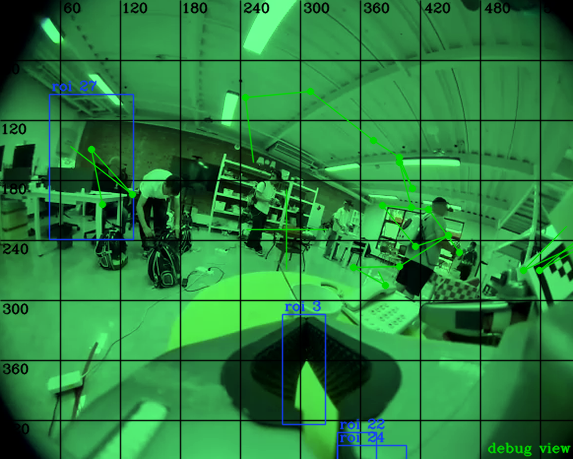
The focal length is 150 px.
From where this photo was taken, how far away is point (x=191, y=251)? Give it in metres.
2.13 meters
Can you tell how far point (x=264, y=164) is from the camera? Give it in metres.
3.80 meters
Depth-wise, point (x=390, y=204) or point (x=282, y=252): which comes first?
point (x=282, y=252)
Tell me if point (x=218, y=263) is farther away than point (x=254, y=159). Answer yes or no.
no
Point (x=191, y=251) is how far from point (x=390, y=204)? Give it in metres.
5.66 meters
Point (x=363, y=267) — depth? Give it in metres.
3.52 meters
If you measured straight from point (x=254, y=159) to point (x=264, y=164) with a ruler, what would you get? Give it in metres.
0.52 meters
